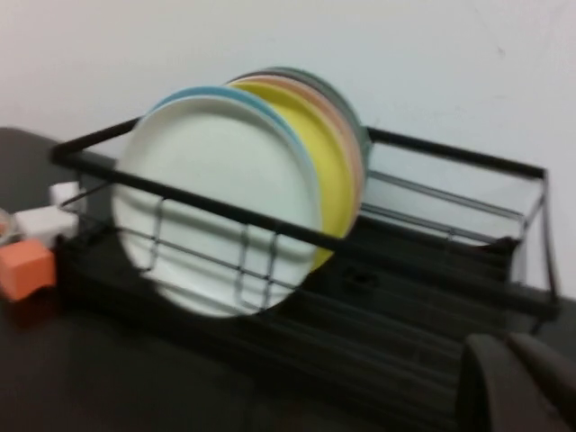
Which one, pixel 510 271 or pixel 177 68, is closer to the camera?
pixel 510 271

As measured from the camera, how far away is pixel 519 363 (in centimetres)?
10.1

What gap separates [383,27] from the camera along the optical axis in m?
0.62

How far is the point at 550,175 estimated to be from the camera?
622 mm

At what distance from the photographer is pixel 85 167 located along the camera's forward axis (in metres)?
0.46

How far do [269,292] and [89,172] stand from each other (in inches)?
7.18

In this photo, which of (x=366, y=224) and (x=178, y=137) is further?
(x=366, y=224)

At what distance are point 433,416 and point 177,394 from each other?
0.19 metres

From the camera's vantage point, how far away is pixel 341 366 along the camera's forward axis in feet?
1.47

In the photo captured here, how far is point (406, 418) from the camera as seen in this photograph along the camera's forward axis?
1.366ft

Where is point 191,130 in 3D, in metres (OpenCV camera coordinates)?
(-0.079, -0.082, 0.459)

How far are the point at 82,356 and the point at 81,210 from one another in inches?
8.77

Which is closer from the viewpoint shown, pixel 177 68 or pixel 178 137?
pixel 178 137

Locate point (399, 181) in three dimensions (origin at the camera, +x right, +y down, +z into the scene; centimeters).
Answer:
(14.3, -5.9, 68.8)

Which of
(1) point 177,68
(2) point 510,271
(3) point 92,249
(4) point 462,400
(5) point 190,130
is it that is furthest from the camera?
(1) point 177,68

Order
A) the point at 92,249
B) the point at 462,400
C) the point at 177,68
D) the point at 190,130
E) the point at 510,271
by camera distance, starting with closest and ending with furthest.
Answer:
1. the point at 462,400
2. the point at 190,130
3. the point at 92,249
4. the point at 510,271
5. the point at 177,68

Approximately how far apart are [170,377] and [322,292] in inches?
7.11

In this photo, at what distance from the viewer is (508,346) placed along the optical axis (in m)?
0.11

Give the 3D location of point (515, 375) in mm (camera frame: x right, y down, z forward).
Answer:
(40, 26, 96)

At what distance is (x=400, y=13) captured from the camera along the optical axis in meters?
0.61

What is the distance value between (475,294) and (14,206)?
1.604ft

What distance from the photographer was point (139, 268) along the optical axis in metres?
0.49

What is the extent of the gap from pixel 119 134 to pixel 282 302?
229 millimetres
